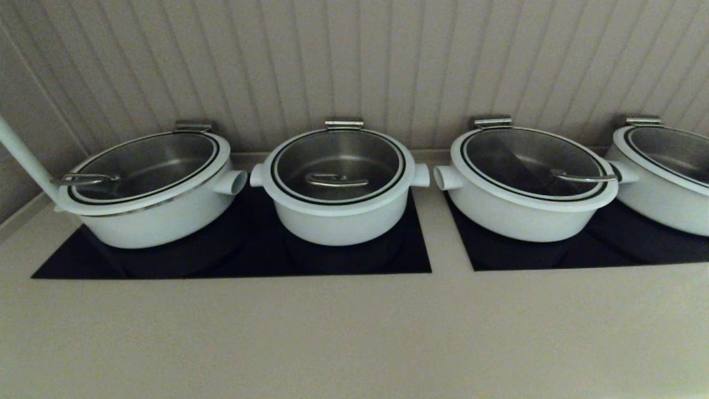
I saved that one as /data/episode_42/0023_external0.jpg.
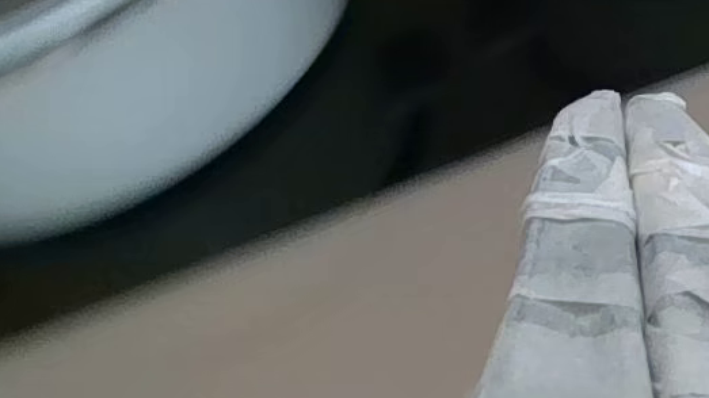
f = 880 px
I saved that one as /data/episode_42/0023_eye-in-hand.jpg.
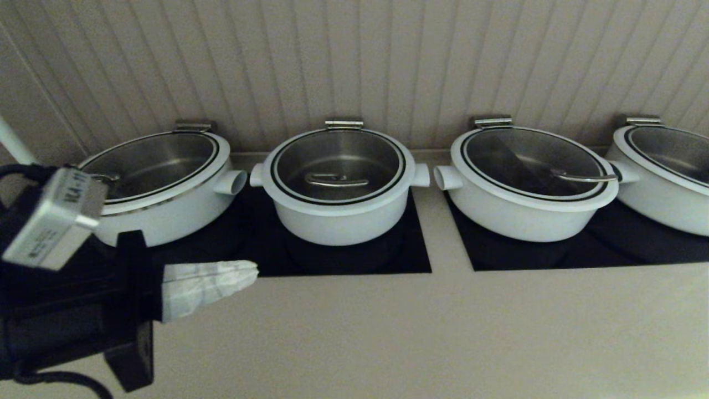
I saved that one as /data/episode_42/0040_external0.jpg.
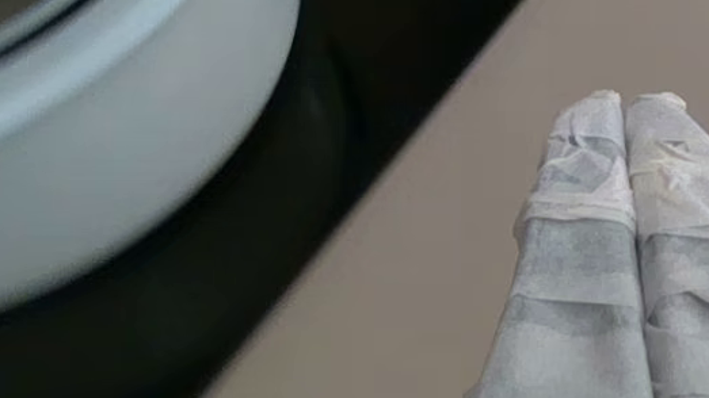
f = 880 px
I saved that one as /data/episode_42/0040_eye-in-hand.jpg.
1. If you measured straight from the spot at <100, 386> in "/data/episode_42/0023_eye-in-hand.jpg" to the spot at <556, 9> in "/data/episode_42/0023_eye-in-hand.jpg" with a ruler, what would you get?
12.5 in
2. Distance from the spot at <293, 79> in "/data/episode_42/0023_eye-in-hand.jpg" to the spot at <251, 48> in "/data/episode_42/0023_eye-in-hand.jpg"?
1.3 in
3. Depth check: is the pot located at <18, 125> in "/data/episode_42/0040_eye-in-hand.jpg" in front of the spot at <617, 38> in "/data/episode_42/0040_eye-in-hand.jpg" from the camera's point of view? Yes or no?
yes
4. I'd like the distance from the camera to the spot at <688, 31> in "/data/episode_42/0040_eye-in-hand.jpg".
18.0 in
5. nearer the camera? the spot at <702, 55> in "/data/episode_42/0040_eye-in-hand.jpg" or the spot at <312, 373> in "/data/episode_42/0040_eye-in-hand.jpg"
the spot at <312, 373> in "/data/episode_42/0040_eye-in-hand.jpg"
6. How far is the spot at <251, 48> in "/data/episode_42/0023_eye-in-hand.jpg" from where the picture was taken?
21.1 in
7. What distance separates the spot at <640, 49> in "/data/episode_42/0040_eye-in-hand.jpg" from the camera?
17.9 in
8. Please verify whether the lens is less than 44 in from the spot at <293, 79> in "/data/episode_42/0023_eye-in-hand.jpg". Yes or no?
yes
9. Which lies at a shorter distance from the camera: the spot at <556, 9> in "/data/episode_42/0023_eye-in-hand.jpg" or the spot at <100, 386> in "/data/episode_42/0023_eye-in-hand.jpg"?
the spot at <100, 386> in "/data/episode_42/0023_eye-in-hand.jpg"
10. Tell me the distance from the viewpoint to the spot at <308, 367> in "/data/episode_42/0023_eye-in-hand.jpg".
15.7 in
